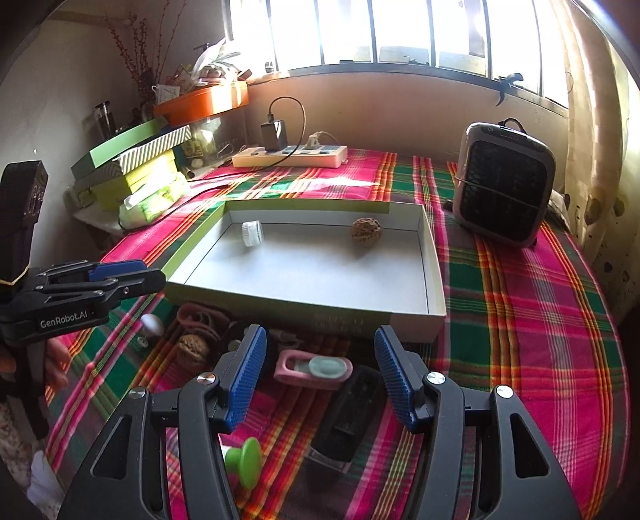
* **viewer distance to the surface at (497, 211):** 21.2 centimeters
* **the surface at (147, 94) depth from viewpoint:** 52.8 centimeters
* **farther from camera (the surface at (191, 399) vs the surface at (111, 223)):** The surface at (111, 223)
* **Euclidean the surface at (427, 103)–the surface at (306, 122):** 31.8 centimeters
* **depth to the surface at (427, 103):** 42.9 centimeters
